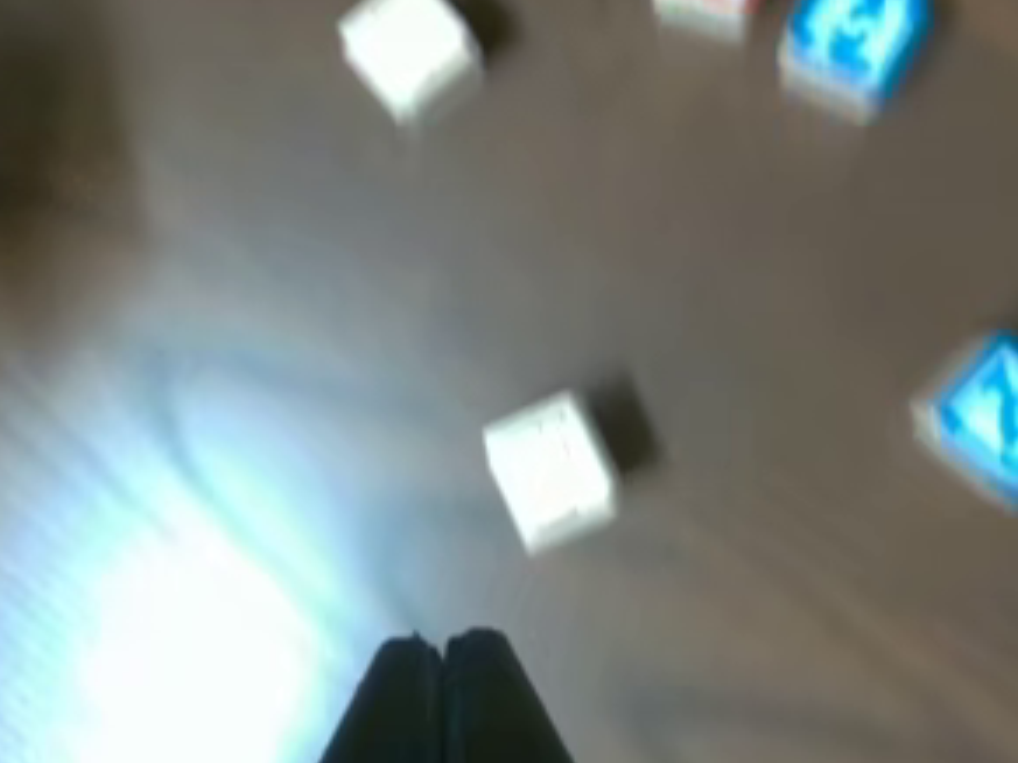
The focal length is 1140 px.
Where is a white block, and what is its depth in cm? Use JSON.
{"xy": [543, 449], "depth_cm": 32.8}
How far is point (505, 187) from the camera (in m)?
0.365
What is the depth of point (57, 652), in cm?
38.6
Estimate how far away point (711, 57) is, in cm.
35.4
